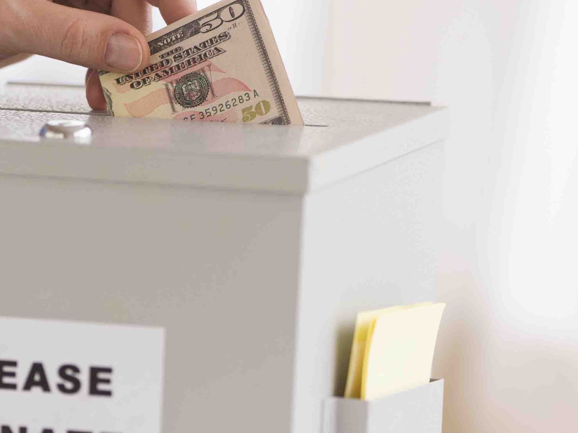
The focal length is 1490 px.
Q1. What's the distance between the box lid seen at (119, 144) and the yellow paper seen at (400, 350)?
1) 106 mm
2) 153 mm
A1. 2) 153 mm

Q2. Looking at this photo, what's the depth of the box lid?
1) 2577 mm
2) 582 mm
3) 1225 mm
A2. 2) 582 mm

